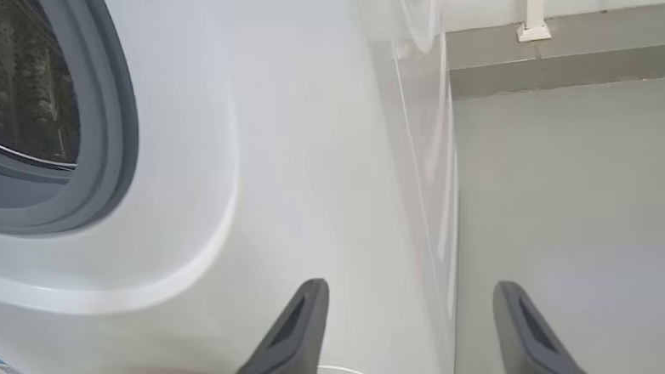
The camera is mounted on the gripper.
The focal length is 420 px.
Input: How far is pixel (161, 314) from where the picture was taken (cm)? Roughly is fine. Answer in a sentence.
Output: Measured from the camera, pixel (161, 314) is 35 centimetres away.
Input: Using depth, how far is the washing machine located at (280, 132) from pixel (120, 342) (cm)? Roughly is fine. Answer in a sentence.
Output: The vector from the washing machine located at (280, 132) to pixel (120, 342) has a length of 30 centimetres.
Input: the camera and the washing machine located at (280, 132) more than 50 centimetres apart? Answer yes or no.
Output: no
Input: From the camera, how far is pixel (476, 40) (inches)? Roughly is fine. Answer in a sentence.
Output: Measured from the camera, pixel (476, 40) is 37 inches away.
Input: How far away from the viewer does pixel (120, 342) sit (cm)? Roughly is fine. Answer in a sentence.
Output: From where the picture was taken, pixel (120, 342) is about 40 centimetres away.
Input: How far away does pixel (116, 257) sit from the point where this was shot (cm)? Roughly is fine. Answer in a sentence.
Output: The depth of pixel (116, 257) is 34 centimetres.
